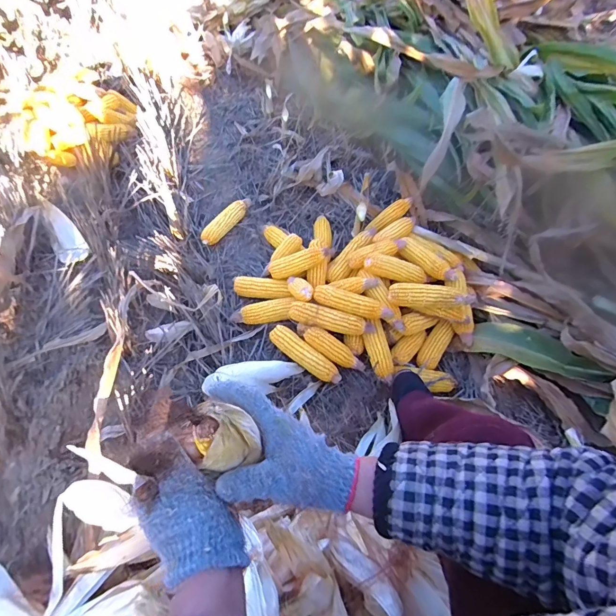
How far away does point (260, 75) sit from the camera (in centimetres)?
190.2

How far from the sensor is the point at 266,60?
1.869 metres

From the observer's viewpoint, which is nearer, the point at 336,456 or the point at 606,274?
the point at 336,456

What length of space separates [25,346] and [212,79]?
1.529 m

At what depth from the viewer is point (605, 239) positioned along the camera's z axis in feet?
3.268

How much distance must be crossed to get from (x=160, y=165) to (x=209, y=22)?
1273 millimetres

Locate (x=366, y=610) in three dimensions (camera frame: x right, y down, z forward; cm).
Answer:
(8.6, 44.8, 55.6)

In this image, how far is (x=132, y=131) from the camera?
1.474 meters

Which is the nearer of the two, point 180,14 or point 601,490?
point 601,490

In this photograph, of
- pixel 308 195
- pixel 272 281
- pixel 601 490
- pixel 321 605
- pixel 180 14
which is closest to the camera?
pixel 601 490

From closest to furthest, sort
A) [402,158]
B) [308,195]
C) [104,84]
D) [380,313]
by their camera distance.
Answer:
[380,313]
[308,195]
[402,158]
[104,84]

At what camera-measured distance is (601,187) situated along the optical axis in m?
1.064

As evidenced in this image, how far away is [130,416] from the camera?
0.815 meters

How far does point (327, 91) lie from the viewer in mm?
1734

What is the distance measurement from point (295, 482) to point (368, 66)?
163.6cm

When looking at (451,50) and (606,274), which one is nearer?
(606,274)

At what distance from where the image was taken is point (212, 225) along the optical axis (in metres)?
1.186

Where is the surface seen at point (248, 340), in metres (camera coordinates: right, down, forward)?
(-0.161, 0.088, 1.009)

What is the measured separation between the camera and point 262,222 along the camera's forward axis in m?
1.279

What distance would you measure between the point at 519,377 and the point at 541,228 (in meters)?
0.501

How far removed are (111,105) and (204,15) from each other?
0.935 m

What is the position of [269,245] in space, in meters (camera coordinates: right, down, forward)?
(-0.124, -0.203, 1.209)

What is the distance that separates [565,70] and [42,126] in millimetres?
1920
